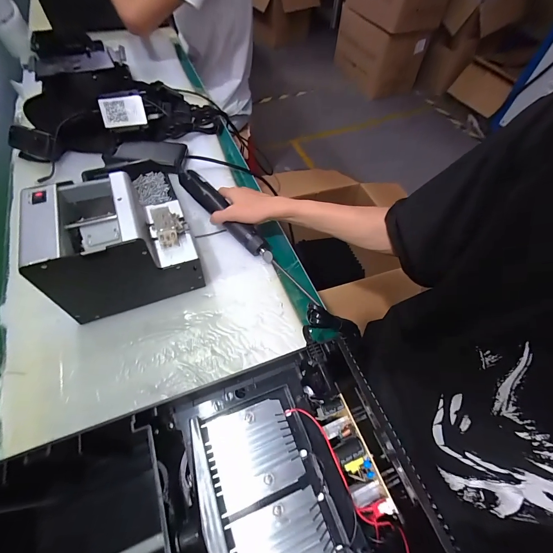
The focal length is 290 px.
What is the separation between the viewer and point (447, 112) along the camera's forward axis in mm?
2010

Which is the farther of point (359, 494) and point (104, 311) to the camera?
point (104, 311)

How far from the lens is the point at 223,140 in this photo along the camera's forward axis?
2.240 feet

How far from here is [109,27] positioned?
3.090ft

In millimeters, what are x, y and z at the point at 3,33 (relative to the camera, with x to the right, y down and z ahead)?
(-681, -606, 724)

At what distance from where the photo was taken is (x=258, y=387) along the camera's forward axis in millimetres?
289

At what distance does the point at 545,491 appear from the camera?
240 millimetres

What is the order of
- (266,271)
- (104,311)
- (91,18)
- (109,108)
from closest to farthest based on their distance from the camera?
(104,311) → (266,271) → (109,108) → (91,18)

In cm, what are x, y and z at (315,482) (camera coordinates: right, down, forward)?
(3.4, 17.8, 25.0)

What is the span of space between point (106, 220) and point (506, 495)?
1.707 ft

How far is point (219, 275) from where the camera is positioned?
0.470 metres

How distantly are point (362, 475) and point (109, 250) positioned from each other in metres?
0.350

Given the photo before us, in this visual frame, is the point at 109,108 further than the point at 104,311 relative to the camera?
Yes

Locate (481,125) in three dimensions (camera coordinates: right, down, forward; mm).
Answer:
(1437, -1053, 2031)

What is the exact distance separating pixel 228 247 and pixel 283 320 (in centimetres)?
16.0

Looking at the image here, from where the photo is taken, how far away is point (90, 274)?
339mm

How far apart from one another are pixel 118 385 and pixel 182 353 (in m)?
0.085

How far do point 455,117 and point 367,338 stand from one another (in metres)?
2.280

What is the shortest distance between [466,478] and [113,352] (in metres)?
0.445

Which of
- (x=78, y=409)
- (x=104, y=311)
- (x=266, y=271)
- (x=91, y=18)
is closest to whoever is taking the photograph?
(x=78, y=409)

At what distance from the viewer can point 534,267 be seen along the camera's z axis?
0.871ft

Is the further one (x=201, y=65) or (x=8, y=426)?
(x=201, y=65)

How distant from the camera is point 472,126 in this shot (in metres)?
2.043
